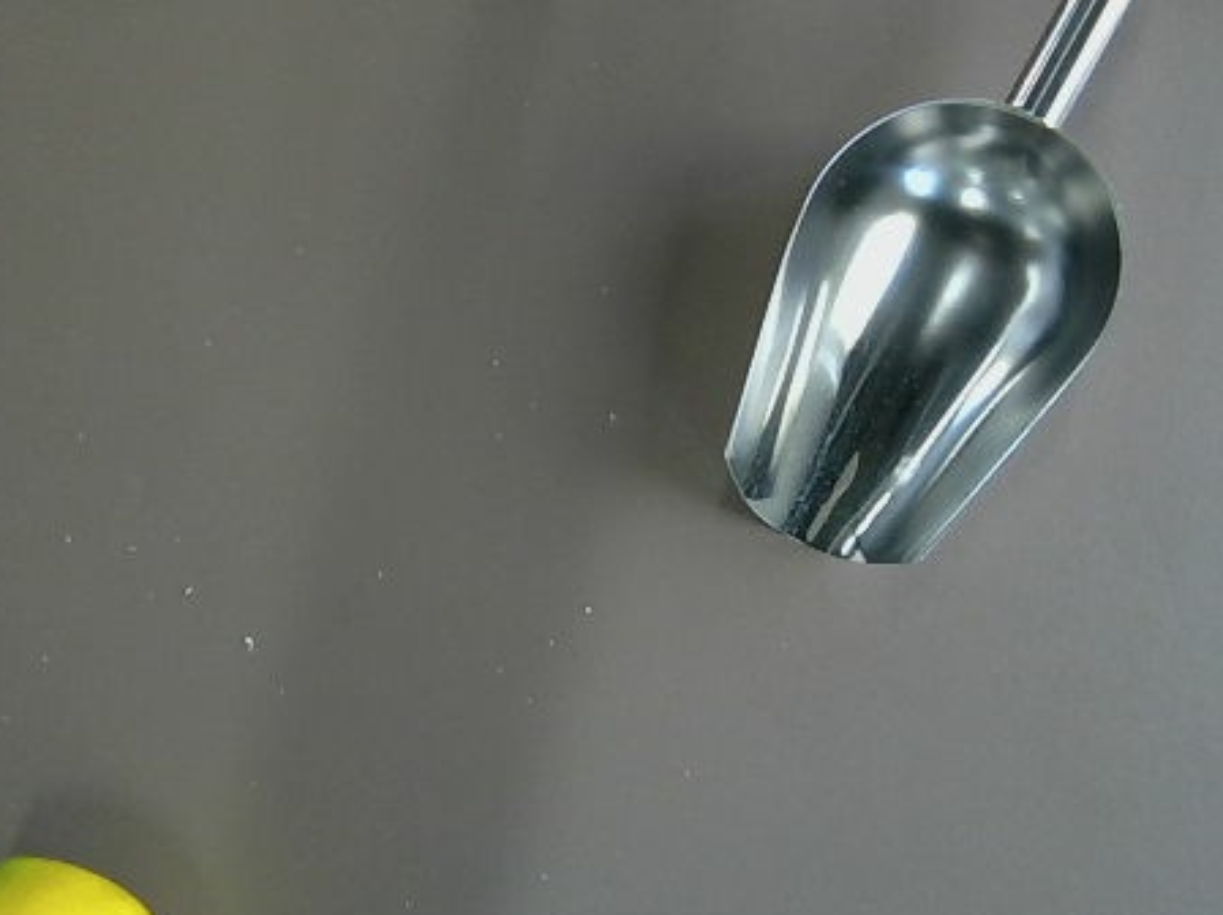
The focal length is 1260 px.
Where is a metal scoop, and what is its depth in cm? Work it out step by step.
Location: (946, 287)
Edges: (875, 125), (1119, 246)
Size in the image = √((1119 - 875)² + (246 - 125)²) = 272 px
True size ≈ 8.0 cm
Depth = focal length · true size / size in the image = 1260 · 8.0 / 272 = 37.1 cm
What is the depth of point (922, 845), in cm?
40.5
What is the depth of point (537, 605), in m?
0.416
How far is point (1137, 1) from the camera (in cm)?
41.8
